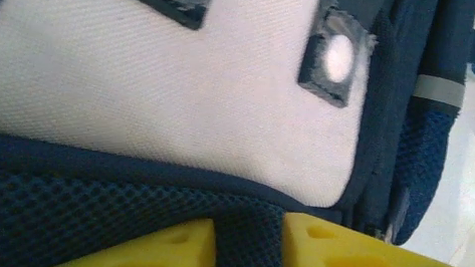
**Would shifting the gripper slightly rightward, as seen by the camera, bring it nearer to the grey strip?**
yes

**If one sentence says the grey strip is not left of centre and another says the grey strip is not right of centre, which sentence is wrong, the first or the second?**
the second

